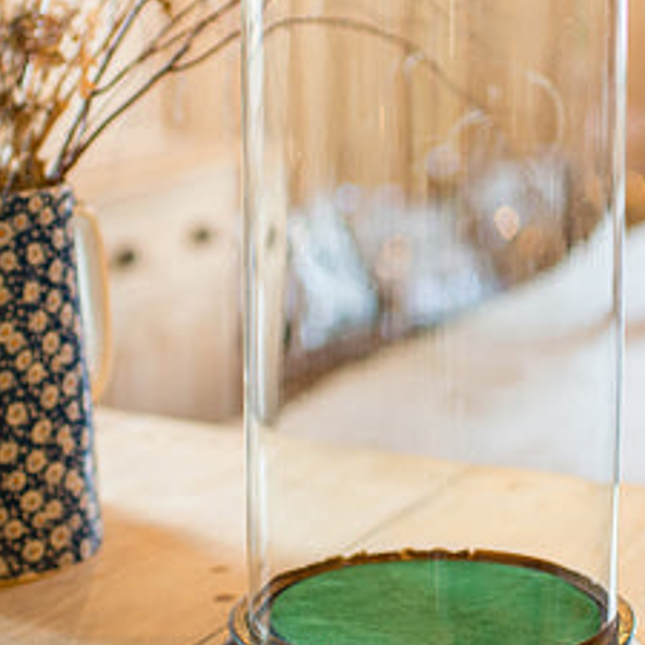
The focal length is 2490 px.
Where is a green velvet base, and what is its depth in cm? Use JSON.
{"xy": [434, 612], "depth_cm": 130.7}
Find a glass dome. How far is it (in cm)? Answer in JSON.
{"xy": [428, 199], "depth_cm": 151.9}
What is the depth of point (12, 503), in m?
1.389
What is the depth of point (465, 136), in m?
1.464
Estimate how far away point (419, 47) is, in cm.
143.7
